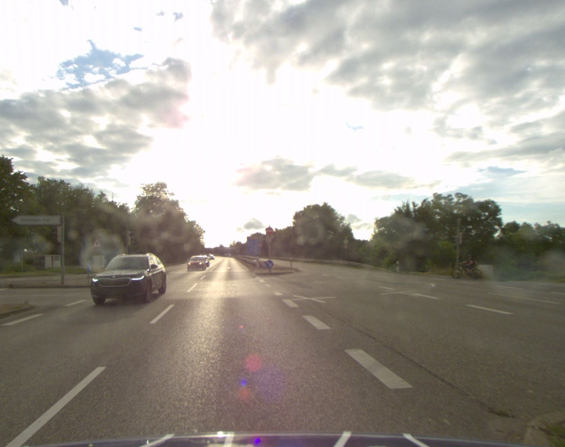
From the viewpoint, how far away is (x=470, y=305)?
11.8m

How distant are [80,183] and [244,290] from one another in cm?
6579

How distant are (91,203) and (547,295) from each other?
229 ft

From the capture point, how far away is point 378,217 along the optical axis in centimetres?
4022

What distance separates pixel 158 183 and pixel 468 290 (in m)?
62.2

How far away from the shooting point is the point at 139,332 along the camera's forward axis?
695 cm

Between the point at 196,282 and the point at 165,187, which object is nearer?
the point at 196,282

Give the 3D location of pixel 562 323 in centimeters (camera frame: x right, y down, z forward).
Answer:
(655, 243, 914)

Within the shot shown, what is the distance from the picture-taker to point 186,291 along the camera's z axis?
1504cm

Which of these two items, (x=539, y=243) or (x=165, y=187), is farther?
(x=539, y=243)

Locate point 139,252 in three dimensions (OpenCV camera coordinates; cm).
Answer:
(-2122, 418, 4761)

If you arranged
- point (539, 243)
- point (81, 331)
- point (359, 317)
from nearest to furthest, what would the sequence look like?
1. point (81, 331)
2. point (359, 317)
3. point (539, 243)

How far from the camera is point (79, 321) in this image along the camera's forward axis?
821 centimetres

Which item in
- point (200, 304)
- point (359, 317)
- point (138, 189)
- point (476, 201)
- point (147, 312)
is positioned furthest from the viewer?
point (138, 189)

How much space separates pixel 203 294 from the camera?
13763 millimetres

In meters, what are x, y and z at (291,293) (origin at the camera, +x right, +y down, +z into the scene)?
(0.25, 2.87, 14.10)

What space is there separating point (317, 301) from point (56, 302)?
977 cm

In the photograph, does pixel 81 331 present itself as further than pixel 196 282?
No

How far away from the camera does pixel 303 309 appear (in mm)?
9968

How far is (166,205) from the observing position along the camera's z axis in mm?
66768

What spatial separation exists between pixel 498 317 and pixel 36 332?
1132 centimetres

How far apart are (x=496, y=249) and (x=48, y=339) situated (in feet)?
189

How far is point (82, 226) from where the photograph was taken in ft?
190
